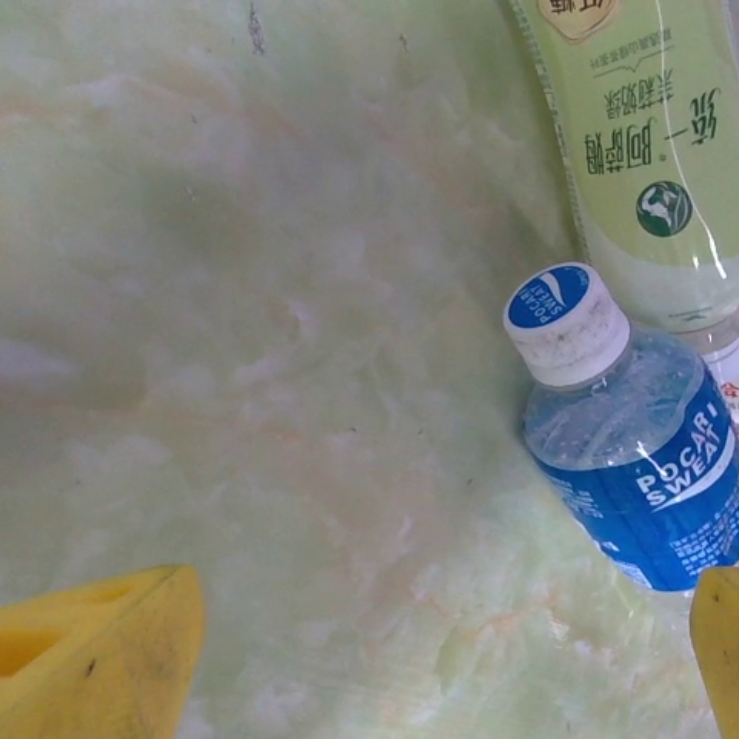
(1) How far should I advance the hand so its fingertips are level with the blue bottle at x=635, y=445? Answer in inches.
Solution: 2.8
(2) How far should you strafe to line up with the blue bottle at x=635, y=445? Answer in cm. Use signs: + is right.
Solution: 5.3
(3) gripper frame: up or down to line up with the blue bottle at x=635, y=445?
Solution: down
